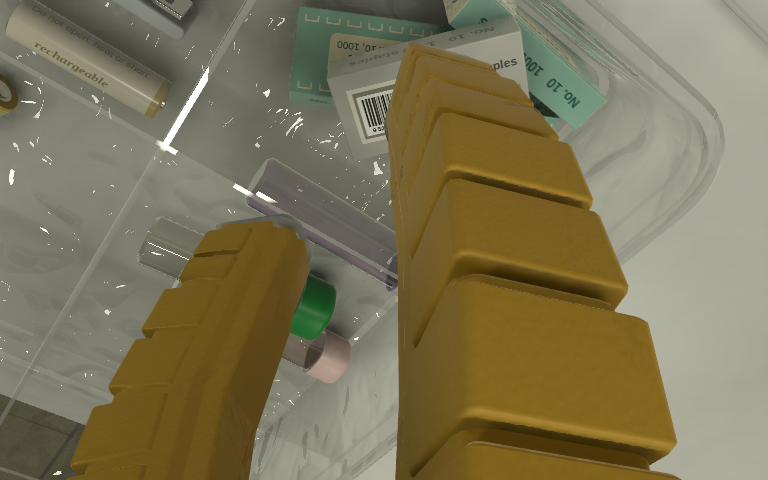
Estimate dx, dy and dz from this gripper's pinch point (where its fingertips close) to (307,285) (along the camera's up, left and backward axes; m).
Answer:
(-0.022, 0.032, -0.117)

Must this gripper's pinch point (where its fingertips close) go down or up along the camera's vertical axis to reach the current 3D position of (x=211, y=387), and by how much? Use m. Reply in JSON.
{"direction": "down", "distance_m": 0.028}

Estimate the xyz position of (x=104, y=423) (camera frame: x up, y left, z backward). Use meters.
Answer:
(-0.030, 0.046, -0.104)

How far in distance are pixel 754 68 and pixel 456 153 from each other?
200 mm

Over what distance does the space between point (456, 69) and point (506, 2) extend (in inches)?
4.12

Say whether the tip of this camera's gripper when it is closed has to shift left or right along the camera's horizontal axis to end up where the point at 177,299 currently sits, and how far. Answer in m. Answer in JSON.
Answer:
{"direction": "left", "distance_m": 0.042}

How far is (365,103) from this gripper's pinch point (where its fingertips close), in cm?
5.3

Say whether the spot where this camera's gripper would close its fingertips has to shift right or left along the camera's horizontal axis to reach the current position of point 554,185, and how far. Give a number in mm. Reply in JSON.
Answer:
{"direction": "right", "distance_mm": 17}

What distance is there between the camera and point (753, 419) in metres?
0.34

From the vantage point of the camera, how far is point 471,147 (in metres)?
0.07

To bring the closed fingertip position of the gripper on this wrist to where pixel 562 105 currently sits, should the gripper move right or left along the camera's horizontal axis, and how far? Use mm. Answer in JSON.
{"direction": "right", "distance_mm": 54}

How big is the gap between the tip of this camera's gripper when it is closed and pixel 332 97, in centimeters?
5.5

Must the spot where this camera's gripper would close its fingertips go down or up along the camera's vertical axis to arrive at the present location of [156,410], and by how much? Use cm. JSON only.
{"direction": "down", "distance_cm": 3.1}

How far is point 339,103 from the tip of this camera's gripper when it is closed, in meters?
0.05

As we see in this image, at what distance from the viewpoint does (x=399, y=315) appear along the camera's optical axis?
0.260 feet

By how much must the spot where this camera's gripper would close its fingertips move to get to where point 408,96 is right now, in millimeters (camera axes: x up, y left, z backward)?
(19, -3, 42)

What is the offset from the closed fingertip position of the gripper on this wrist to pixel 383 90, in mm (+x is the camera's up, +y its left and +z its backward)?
(39, 1, -36)

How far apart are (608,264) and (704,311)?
264 mm

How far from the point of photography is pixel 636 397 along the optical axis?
0.05m

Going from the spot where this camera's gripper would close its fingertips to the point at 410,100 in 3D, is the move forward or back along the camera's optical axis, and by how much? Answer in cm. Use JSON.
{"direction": "back", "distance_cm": 4.5}
